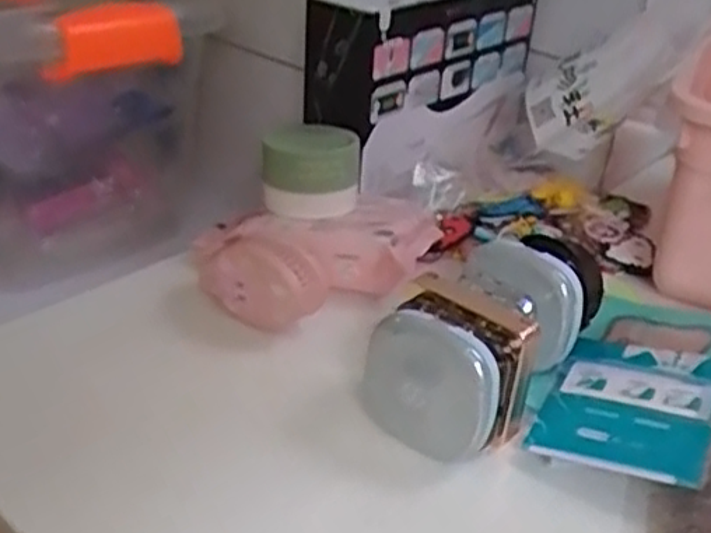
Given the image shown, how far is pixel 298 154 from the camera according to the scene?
559 millimetres

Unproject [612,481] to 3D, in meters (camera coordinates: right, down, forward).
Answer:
(0.130, 0.109, 0.426)

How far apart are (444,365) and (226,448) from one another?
0.443 ft

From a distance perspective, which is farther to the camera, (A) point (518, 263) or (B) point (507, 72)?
(B) point (507, 72)

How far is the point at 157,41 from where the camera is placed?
23.33 inches

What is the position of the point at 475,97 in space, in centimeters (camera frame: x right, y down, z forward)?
(9.6, -13.6, 69.2)

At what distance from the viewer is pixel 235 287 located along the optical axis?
51.5cm

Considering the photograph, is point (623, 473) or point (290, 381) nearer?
point (623, 473)

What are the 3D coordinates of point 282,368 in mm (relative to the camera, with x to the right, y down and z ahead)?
(-43, 60, 493)

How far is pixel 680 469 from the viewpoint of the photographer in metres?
0.410

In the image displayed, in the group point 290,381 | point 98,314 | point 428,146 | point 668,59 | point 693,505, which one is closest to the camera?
point 693,505

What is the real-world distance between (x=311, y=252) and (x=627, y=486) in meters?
0.235

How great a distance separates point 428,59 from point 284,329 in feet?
0.787

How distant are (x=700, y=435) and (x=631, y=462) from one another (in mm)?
37

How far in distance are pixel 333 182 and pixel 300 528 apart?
249mm

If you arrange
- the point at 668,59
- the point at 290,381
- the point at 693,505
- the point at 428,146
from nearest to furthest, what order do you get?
the point at 693,505
the point at 290,381
the point at 668,59
the point at 428,146

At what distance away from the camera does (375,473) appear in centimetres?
43.8

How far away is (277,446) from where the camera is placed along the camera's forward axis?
0.460m

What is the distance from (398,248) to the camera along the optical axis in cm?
55.9

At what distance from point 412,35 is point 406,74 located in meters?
0.027

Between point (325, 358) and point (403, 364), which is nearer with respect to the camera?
point (403, 364)

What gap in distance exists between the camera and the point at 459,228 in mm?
642

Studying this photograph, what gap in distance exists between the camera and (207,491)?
445mm
